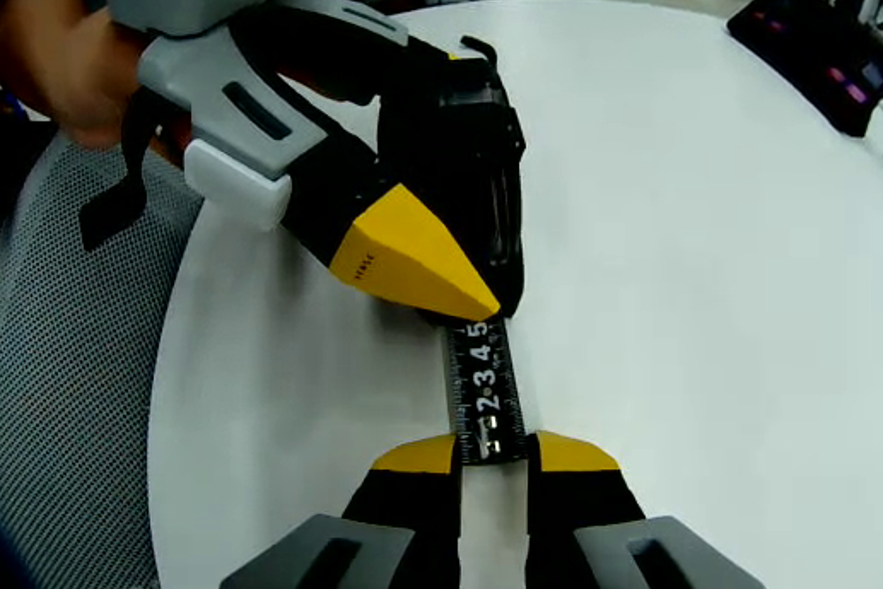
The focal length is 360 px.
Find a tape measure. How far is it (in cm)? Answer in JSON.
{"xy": [489, 431], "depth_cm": 10.7}
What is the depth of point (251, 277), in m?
0.170
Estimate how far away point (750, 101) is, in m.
0.242
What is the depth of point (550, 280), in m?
0.161
